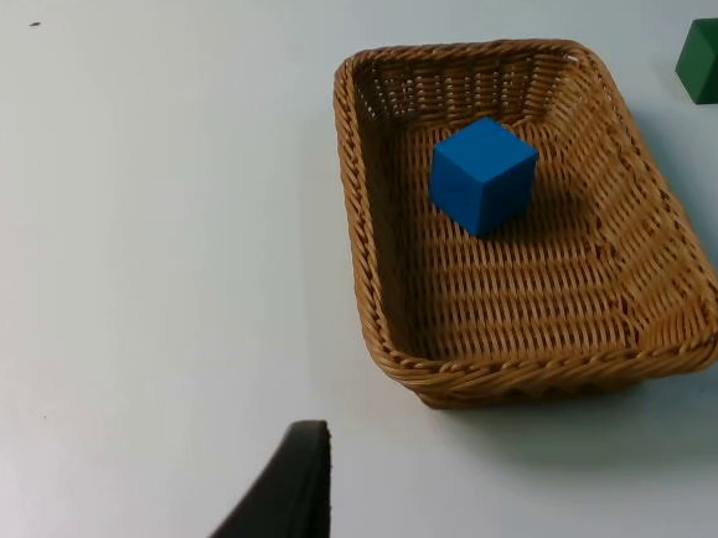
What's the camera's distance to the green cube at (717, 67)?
Its depth is about 608 millimetres.

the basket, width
Probably around 199 millimetres.

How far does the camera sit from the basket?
It's 491 millimetres away.

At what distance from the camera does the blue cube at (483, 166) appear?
Roughly 490 millimetres.

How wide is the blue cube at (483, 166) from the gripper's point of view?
That'd be about 77 millimetres.

